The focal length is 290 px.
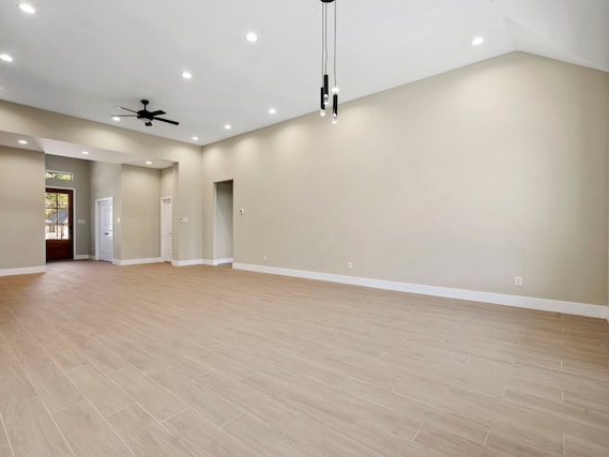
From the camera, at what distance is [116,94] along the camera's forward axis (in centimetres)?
530

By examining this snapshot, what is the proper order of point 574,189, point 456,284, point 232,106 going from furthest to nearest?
point 232,106
point 456,284
point 574,189

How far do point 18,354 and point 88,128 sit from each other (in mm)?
5806

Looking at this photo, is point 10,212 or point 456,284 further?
point 10,212

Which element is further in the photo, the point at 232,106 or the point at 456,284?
the point at 232,106

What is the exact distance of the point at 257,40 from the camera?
383 cm

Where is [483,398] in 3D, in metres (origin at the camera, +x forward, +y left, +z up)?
(1.95, -1.16, -1.11)

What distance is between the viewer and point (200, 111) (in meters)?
6.22

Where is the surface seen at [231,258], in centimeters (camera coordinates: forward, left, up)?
(917, 231, -95)

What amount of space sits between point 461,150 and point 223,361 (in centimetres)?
434

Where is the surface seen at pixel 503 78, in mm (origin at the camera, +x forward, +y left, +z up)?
(4182, -2775, 2095)

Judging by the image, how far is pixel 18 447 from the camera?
4.69 ft

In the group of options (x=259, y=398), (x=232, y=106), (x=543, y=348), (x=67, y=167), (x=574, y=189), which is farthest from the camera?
(x=67, y=167)

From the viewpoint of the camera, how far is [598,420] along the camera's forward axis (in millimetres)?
1752

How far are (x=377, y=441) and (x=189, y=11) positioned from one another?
4330mm

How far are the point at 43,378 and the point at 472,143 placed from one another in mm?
5499

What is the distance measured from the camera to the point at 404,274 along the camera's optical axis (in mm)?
5042

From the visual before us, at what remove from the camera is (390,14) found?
3385 mm

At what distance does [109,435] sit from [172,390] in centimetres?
47

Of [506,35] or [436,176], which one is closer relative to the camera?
[506,35]

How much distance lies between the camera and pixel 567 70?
12.5 ft

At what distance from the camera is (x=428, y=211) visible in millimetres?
4786

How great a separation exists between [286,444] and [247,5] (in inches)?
158
